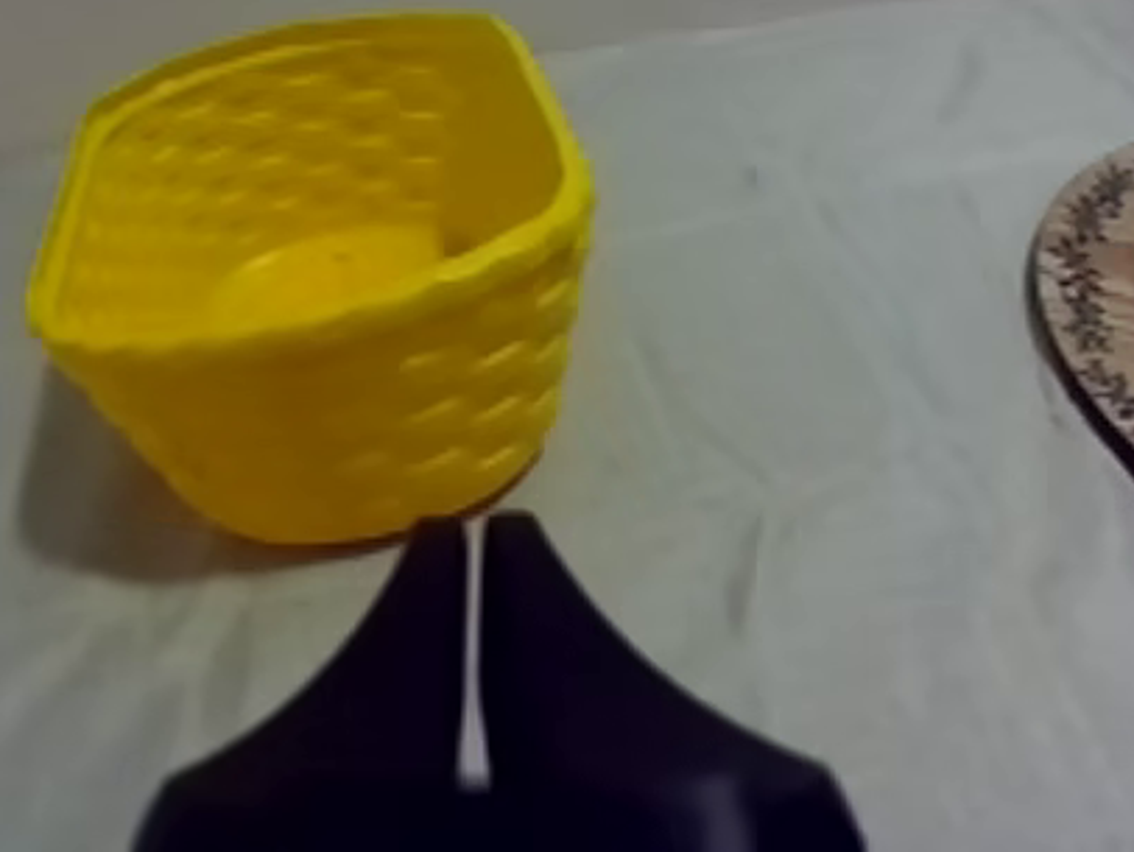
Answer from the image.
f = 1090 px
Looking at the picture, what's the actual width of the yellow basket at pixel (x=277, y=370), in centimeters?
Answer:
18.4 centimeters
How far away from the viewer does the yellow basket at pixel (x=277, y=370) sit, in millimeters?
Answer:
313 millimeters
